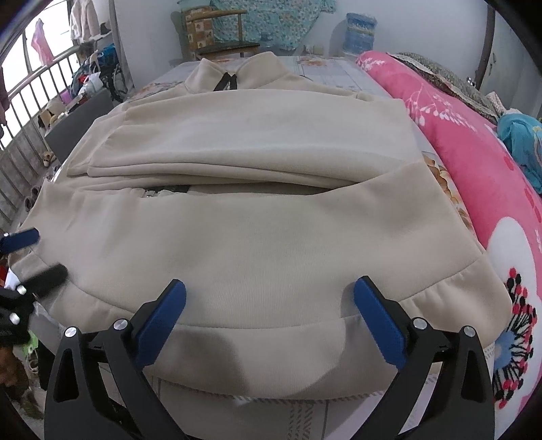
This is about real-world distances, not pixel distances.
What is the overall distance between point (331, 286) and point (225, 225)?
0.07 meters

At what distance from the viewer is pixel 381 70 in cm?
37.8

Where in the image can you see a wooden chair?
(201,33)

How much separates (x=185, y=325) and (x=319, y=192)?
12.3cm

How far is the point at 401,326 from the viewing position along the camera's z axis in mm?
62

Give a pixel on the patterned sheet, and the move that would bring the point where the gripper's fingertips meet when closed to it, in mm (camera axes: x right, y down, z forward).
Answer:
(332, 72), offset (142, -371, 229)

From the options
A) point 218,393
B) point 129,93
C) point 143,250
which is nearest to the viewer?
point 218,393

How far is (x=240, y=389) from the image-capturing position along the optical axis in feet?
0.27

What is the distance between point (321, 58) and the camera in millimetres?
458

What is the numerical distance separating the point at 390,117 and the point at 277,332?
241 mm

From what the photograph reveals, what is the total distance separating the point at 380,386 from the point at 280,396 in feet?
0.18

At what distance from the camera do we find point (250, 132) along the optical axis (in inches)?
7.05

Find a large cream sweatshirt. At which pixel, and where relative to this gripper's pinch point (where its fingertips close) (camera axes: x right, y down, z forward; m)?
[271,237], offset (0.001, -0.028, -0.001)

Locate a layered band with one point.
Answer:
[236,162]

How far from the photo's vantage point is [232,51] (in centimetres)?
95.9

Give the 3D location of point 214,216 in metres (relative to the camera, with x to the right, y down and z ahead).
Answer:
(-0.036, -0.005, 0.136)

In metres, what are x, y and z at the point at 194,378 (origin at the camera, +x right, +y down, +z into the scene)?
(-0.039, 0.081, 0.082)

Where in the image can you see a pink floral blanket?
(474,169)

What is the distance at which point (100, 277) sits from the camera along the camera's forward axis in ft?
0.37

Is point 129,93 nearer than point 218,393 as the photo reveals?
No

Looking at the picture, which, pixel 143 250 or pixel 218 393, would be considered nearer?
pixel 218 393

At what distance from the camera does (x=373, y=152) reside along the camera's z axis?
0.470 feet
